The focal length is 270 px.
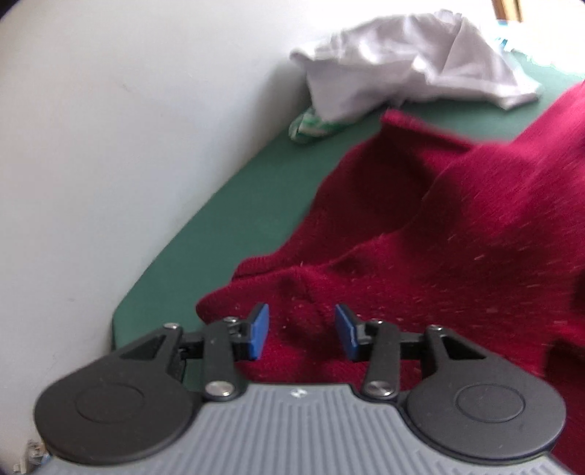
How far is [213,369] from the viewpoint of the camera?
68 millimetres

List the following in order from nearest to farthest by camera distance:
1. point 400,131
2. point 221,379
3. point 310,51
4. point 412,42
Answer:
point 221,379 < point 400,131 < point 412,42 < point 310,51

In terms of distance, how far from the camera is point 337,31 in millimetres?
374

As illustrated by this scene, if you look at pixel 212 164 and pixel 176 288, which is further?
pixel 212 164

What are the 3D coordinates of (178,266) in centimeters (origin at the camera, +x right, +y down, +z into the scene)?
(-16.6, 3.0, 34.8)

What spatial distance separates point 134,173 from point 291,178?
21.7 cm

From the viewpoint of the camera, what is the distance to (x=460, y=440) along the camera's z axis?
0.125 feet

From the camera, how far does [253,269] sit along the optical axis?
0.24 metres

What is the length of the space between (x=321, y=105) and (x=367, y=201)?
195 millimetres

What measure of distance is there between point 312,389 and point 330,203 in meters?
0.21

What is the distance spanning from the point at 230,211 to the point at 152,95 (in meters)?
0.20

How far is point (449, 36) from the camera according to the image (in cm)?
25.7

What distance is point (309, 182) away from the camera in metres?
0.31

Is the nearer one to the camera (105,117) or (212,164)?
(105,117)

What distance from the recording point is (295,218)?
0.939ft

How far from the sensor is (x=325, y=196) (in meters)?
0.26

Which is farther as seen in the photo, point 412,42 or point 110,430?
point 412,42

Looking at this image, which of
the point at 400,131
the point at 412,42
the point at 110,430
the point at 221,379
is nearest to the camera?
the point at 110,430

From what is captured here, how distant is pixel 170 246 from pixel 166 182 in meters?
0.10

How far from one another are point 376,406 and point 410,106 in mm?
352

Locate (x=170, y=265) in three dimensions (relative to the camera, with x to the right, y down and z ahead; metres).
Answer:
(-0.184, 0.029, 0.359)

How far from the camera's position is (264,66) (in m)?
0.35

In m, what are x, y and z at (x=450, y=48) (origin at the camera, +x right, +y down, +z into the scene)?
(0.211, -0.274, 0.261)
